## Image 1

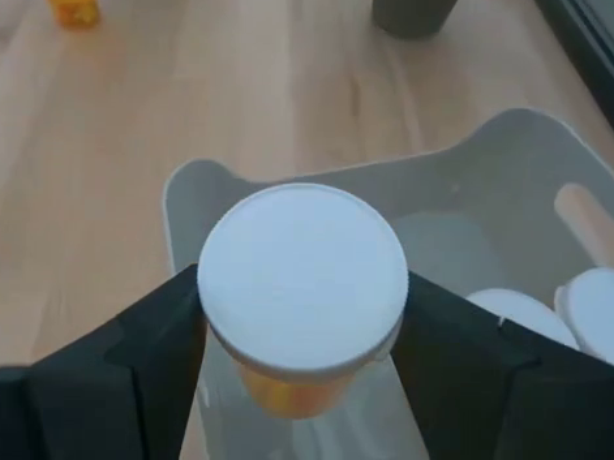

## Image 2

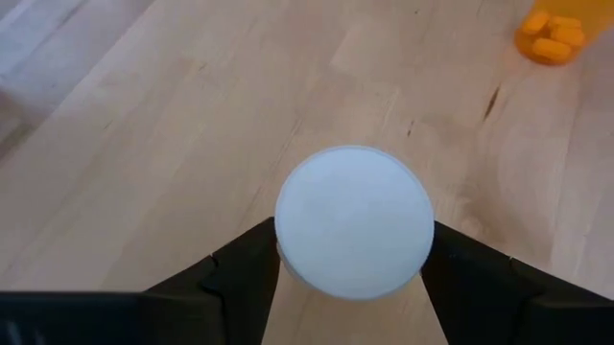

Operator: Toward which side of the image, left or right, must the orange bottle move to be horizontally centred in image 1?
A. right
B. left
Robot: A.
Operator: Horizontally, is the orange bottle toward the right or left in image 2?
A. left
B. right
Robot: B.
